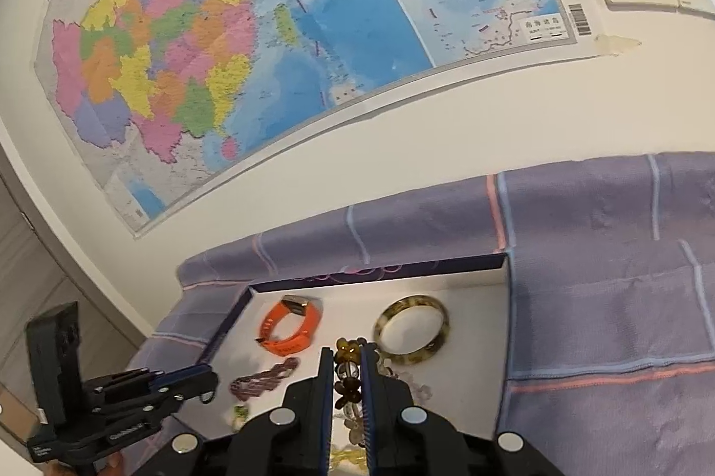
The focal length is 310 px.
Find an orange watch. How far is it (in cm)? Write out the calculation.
Location: (298, 342)
Endpoints: (277, 355), (300, 297)
Apparent span = sqrt((300 - 277)^2 + (355 - 297)^2) = 62 px
Real span ≈ 6.1 cm
Depth = focal length * real span / apparent span = 310 * 6.1 / 62 = 30.5 cm
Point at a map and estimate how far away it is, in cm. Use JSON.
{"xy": [187, 46], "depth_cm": 26.6}
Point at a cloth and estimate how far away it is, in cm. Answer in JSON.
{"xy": [597, 395], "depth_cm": 12.7}
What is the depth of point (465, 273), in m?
0.231
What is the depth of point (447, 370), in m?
0.197
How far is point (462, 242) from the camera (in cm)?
30.5
